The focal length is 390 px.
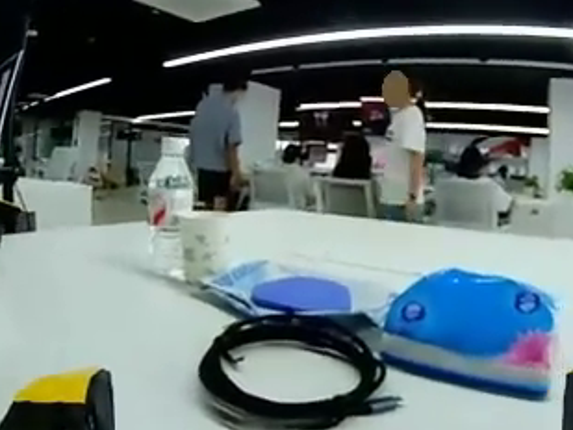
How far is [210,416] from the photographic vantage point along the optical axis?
0.696 ft

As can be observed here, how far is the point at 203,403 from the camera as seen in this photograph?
22.6 cm

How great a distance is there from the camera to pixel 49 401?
0.079 meters

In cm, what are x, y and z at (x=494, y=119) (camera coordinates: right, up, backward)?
(291.3, 135.3, -489.5)

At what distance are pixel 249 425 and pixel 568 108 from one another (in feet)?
19.861

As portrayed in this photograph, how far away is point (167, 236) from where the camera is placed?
0.492m

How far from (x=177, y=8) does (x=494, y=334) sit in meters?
4.660

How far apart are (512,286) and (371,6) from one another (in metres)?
4.544

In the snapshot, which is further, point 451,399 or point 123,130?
point 123,130

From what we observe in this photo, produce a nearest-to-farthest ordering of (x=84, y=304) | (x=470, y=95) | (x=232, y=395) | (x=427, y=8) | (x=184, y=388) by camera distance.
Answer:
(x=232, y=395)
(x=184, y=388)
(x=84, y=304)
(x=427, y=8)
(x=470, y=95)

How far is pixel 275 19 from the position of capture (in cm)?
451.0

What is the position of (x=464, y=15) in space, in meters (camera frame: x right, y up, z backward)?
(2.030, 2.343, -3.832)

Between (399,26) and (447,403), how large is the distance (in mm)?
4678

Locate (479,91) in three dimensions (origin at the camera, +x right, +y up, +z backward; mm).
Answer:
(2715, 1762, -4924)

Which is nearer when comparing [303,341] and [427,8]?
[303,341]

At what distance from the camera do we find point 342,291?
1.305 feet

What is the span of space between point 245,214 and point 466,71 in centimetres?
497.7

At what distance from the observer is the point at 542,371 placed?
0.209 metres

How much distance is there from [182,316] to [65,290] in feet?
0.528

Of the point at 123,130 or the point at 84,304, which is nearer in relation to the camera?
the point at 84,304

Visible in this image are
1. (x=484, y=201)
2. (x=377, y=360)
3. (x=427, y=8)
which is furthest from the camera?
(x=427, y=8)

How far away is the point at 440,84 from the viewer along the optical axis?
5.074 m

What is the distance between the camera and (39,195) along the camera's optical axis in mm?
1971
